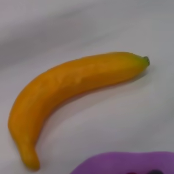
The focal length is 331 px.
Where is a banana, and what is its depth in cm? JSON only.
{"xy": [70, 94], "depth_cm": 38.0}
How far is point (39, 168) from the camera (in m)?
0.34
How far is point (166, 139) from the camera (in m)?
0.36
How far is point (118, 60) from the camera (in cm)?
39.8
